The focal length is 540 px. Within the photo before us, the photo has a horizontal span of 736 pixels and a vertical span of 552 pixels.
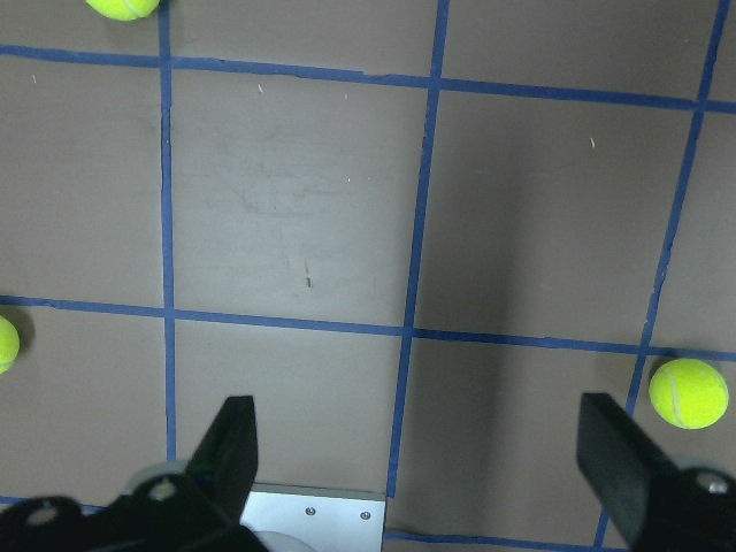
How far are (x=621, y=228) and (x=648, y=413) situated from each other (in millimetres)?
199

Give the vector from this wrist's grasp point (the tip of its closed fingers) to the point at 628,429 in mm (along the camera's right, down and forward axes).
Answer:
(45, -4, -38)

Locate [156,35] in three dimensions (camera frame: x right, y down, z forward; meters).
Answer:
(-0.189, -0.205, 0.460)

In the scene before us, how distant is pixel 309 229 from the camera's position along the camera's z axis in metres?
0.505

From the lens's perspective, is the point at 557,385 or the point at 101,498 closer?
the point at 557,385

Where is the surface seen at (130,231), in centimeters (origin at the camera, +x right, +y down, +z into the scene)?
(-23.2, -4.0, 50.6)

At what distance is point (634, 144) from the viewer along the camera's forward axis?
1.583 ft

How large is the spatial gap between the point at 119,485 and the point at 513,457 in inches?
16.72

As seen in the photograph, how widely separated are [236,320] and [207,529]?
460mm

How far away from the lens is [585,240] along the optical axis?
50.6cm

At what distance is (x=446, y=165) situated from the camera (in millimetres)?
488

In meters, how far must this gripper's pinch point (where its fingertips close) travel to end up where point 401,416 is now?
0.412

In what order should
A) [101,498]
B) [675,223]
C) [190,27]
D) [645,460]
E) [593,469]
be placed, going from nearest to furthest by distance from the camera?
1. [645,460]
2. [593,469]
3. [190,27]
4. [675,223]
5. [101,498]

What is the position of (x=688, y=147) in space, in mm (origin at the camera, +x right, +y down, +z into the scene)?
(280, -114, 483)

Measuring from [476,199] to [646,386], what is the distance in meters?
0.263

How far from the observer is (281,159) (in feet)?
1.601

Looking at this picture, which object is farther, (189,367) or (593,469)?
(189,367)

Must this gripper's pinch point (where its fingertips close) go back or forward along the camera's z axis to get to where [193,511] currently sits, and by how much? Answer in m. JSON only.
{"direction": "back", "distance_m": 0.066}

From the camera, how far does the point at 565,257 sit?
20.10 inches

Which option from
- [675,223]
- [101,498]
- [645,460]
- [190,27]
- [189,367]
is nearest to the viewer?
[645,460]

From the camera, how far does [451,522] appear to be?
23.20 inches

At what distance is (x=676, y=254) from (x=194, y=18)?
48.5 centimetres

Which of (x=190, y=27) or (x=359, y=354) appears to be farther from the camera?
(x=359, y=354)

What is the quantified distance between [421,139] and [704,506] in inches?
16.63

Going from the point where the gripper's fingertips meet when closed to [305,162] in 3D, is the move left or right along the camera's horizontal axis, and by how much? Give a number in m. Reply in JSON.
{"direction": "left", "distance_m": 0.077}

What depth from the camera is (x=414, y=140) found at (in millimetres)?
483

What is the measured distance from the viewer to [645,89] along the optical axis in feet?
1.542
